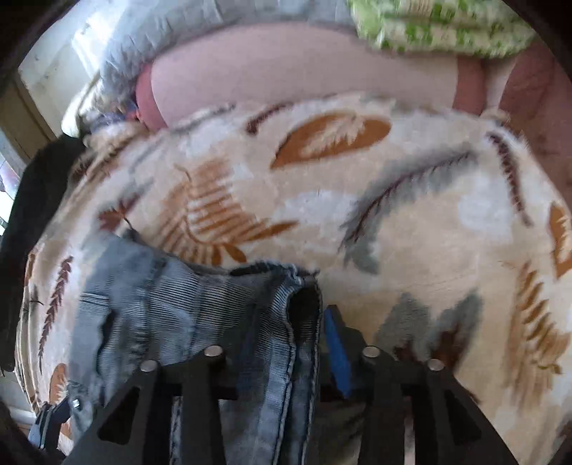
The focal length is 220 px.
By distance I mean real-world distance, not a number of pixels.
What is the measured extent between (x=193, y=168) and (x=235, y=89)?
0.214m

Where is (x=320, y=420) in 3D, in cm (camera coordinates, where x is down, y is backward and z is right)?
(11.3, -11.4, 2.0)

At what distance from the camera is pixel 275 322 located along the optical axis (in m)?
0.113

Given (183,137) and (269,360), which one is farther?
(183,137)

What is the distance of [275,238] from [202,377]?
0.131 metres

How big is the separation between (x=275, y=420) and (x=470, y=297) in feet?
0.518

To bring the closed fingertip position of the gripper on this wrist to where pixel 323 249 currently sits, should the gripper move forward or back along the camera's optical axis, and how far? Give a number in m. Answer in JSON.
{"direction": "forward", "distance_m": 0.042}

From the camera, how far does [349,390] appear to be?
0.064m

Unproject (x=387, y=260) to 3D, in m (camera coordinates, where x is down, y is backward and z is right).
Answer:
(0.007, -0.157, 0.074)

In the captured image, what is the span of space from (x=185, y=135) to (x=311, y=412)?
40.1 cm

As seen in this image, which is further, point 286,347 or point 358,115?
point 358,115

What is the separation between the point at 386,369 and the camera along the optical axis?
0.213ft

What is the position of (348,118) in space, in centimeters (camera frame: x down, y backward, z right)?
(-18.3, -25.7, 8.1)

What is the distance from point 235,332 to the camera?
3.86 inches

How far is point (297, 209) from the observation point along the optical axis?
0.192m

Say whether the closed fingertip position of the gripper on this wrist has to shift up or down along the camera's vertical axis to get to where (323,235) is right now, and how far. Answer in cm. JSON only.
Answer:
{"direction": "up", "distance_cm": 5.0}

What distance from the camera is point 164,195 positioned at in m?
0.236

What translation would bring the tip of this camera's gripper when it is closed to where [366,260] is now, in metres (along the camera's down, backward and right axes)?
(-0.029, -0.031, 0.057)

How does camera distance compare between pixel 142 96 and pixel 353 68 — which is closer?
pixel 353 68

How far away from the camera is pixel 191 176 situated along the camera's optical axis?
0.793ft

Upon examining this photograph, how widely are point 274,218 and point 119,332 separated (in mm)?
156

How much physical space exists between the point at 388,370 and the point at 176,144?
0.385 m

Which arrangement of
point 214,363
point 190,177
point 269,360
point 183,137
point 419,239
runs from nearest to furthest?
point 214,363, point 269,360, point 419,239, point 190,177, point 183,137

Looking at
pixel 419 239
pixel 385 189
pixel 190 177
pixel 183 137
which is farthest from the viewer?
pixel 183 137

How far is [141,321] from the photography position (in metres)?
0.113

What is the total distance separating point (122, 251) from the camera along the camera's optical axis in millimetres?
150

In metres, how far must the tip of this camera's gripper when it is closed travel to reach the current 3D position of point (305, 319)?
0.016
